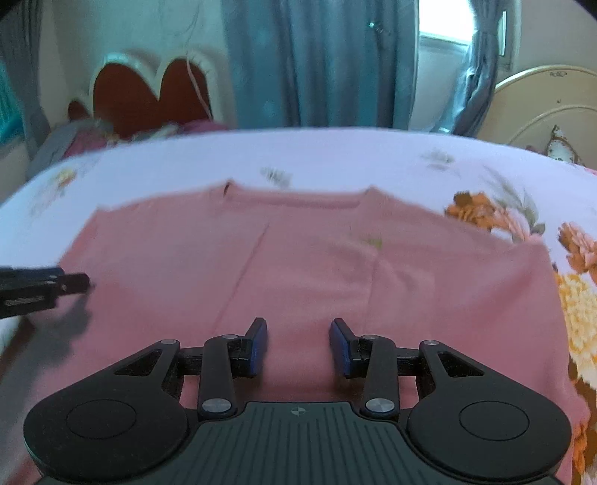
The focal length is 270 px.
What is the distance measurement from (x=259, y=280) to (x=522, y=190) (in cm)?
36.3

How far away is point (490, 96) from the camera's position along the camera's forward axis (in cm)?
80.1

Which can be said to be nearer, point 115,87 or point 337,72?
point 337,72

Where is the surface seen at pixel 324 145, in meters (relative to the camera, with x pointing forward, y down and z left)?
(0.384, -0.163, -0.042)

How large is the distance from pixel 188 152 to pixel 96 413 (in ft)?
1.523

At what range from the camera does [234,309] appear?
19.1 centimetres

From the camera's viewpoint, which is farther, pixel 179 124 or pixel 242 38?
pixel 179 124

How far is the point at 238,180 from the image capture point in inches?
13.18

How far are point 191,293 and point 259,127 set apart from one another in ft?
3.954

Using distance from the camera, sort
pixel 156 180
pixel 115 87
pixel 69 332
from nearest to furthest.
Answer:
pixel 69 332 < pixel 156 180 < pixel 115 87

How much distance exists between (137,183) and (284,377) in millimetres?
376

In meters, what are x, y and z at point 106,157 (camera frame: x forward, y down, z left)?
(0.505, -0.230, 0.440)

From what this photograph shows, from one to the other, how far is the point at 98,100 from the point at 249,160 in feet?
5.731

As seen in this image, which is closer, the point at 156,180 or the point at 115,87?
the point at 156,180

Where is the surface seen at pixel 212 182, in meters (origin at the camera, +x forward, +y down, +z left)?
(0.337, -0.095, 0.106)

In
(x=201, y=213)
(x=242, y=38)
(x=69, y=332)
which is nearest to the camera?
(x=69, y=332)

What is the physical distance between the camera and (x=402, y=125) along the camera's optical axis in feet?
3.358

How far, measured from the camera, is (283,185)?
1.036ft

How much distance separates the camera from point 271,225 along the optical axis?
25.8 cm

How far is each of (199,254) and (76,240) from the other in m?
0.192

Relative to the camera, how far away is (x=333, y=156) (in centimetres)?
35.5

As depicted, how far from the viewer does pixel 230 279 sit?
0.212m

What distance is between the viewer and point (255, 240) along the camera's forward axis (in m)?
0.243
